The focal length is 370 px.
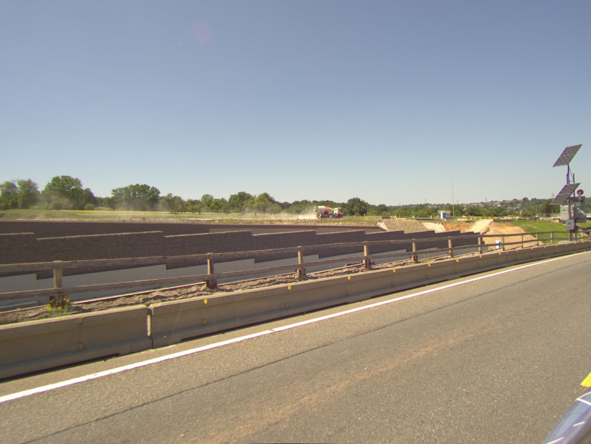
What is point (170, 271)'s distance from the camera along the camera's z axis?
34.8 m

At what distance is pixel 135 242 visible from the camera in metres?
33.1

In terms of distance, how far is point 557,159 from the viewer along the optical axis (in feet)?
78.1

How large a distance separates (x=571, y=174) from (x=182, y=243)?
104ft

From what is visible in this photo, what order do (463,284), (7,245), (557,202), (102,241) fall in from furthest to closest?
(102,241)
(7,245)
(557,202)
(463,284)

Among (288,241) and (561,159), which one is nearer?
(561,159)

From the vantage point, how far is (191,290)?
31.4 meters

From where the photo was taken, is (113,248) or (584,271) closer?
(584,271)

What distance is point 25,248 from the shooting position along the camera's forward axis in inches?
1095

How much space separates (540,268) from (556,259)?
3.48 m

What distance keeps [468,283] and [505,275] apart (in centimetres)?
194

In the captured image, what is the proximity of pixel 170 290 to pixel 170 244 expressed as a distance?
421 cm

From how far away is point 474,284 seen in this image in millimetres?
8469

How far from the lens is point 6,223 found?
65022mm

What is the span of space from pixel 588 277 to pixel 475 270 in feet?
8.47

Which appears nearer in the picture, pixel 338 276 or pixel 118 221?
pixel 338 276

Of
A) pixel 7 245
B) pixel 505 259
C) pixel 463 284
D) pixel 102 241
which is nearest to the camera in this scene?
pixel 463 284

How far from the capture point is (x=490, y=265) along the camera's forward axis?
11.3 metres

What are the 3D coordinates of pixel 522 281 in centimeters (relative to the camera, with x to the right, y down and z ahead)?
(548, 137, 892)

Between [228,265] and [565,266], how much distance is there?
31.6m

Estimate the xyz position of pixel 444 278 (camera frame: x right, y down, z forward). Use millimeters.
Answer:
(3789, 1377, 9355)

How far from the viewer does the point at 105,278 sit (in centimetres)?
3116

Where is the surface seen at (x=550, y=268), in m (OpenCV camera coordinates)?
(7.61, 1.35, 11.03)
